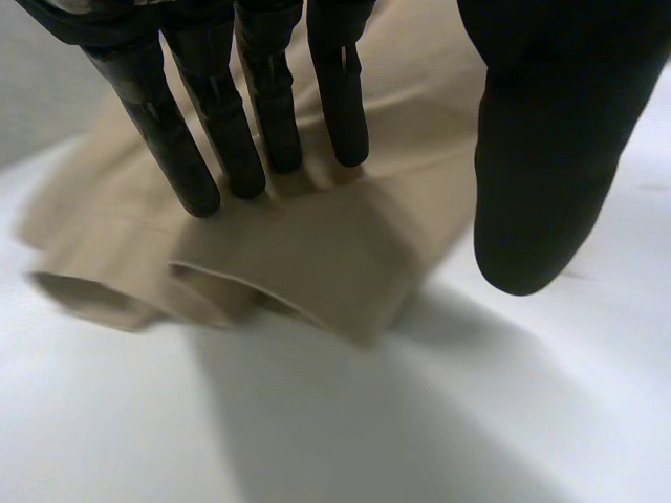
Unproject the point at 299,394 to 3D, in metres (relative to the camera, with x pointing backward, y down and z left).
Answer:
(-0.285, 0.097, 0.026)

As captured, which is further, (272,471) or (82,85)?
(82,85)

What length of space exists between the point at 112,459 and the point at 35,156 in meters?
0.508

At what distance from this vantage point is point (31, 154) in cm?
59.1

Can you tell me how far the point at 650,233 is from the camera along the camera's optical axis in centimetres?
31.6

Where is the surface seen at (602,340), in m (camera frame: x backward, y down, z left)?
(-0.270, 0.056, -0.176)

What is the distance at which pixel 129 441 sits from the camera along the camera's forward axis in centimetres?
28.6

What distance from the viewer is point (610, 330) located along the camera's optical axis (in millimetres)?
273

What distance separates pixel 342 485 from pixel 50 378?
25.2 cm

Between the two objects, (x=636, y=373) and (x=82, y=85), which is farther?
(x=82, y=85)

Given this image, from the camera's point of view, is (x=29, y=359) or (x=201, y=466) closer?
(x=201, y=466)

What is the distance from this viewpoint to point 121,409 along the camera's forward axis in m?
0.303

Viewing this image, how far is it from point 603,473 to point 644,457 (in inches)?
0.98

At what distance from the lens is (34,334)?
362 mm

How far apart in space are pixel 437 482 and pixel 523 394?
0.251ft

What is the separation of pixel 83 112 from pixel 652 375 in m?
0.733

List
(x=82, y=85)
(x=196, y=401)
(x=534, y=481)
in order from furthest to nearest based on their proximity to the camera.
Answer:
(x=82, y=85), (x=196, y=401), (x=534, y=481)

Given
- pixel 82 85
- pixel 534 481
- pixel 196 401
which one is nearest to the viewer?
pixel 534 481

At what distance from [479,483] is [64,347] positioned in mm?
337

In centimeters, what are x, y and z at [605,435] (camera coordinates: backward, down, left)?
(-23.4, 10.4, -15.4)

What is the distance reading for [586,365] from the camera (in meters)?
0.261

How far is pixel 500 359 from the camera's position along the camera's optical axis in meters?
0.274

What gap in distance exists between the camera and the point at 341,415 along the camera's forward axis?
27.0 centimetres
